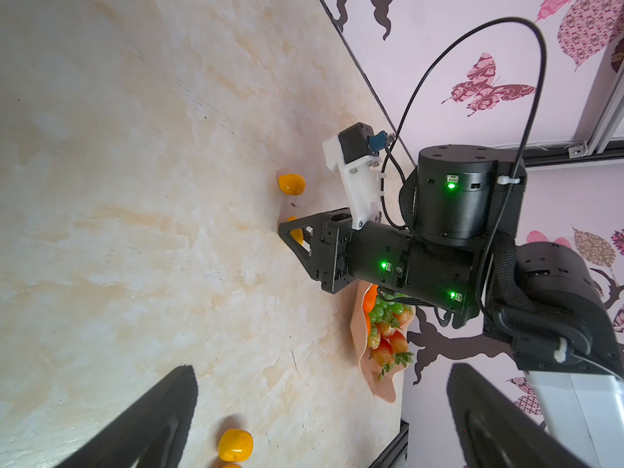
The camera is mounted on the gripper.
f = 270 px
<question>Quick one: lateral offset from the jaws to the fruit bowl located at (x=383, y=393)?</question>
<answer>11.3 centimeters to the right</answer>
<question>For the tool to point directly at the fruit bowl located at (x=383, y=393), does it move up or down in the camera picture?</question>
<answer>Down</answer>
